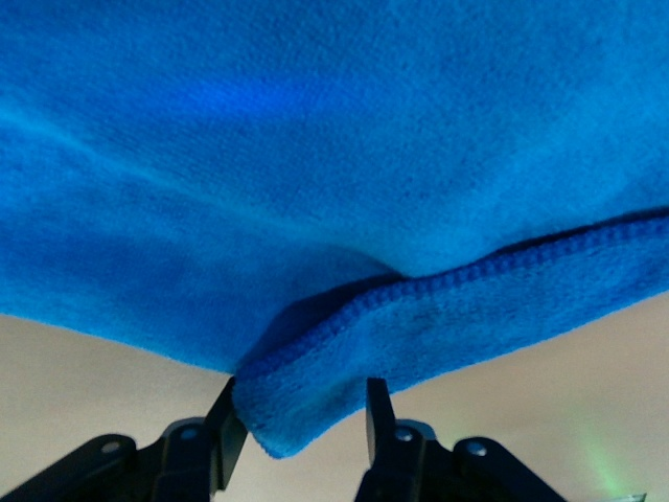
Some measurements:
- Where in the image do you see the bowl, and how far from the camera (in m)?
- I can't see the bowl here.
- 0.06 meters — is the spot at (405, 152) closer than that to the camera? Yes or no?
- no
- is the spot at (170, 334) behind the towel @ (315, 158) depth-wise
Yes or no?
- yes
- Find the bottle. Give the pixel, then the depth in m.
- I can't see the bottle here.
